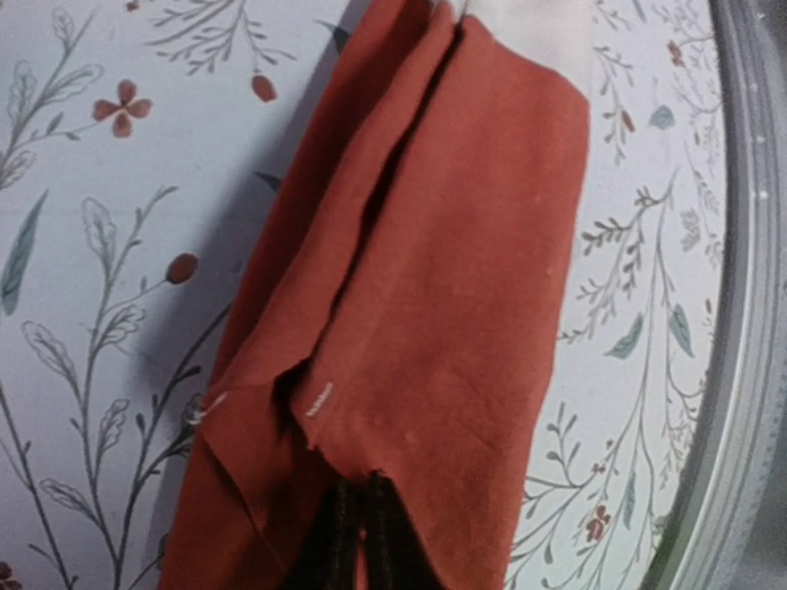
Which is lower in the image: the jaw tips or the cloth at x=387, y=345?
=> the jaw tips
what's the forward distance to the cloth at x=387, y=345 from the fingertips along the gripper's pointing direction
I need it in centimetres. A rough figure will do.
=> 2
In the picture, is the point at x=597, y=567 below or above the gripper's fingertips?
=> below
